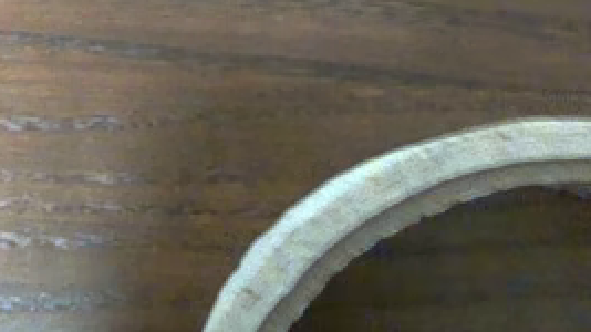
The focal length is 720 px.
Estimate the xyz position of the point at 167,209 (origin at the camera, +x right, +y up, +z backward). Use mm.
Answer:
(-19, -6, -102)

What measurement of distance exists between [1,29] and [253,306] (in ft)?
0.189

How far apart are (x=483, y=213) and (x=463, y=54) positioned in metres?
0.023

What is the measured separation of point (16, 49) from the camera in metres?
0.102

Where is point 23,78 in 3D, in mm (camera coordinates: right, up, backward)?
(-40, 13, -101)

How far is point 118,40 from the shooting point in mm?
103

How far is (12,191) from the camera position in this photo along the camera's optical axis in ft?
0.331

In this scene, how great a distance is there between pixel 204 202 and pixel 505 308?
45 millimetres

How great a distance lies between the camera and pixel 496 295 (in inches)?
4.16

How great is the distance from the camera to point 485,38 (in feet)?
0.351

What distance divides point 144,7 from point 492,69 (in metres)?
0.051

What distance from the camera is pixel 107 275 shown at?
101 mm

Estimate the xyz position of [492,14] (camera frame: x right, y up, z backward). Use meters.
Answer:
(0.028, 0.022, -0.107)

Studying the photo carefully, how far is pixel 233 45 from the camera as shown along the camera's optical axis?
0.341ft

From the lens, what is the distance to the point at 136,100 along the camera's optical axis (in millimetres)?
103

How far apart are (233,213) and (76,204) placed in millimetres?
23

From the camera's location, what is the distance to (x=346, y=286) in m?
0.104
